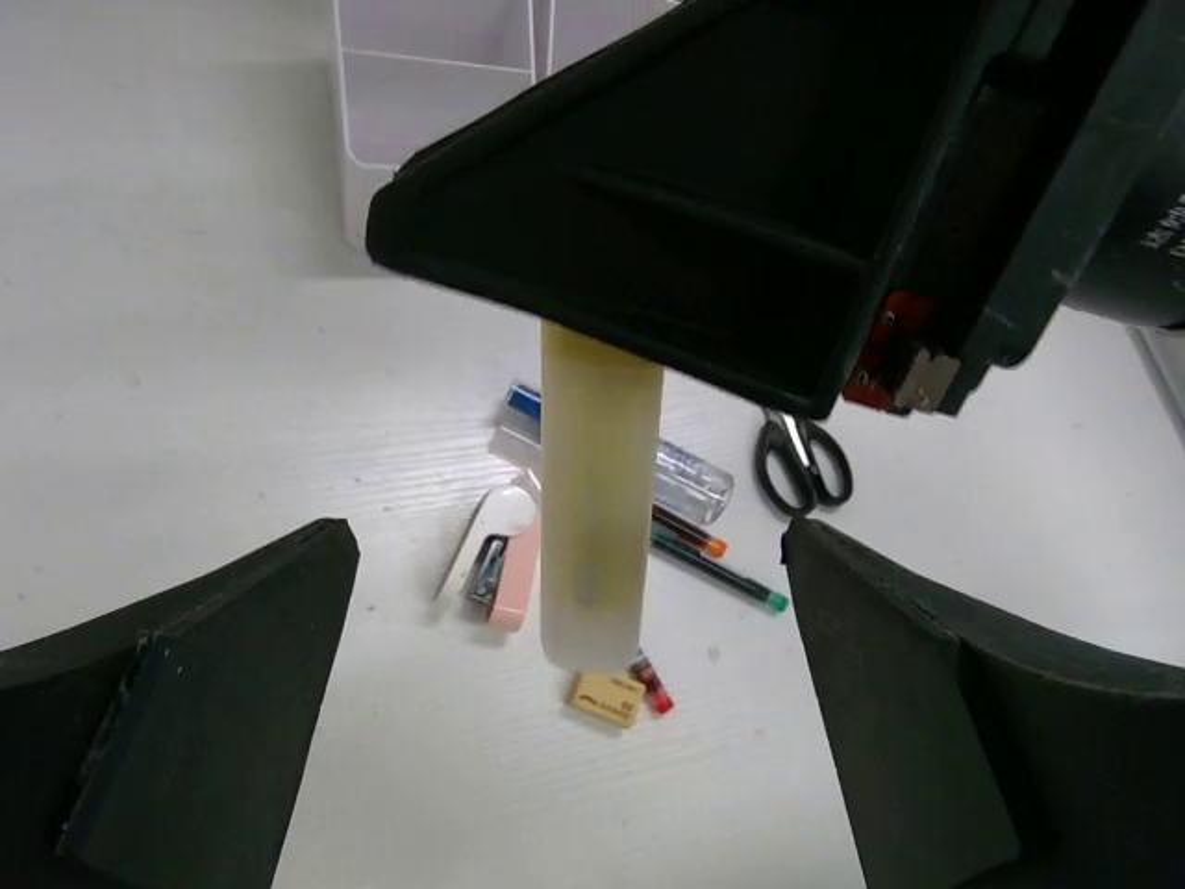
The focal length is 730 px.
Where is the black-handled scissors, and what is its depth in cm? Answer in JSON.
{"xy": [797, 443], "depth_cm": 44.4}
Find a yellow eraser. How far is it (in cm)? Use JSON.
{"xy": [615, 699], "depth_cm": 34.7}
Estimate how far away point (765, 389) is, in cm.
11.1
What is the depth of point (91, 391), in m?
0.328
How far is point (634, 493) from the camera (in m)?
0.138
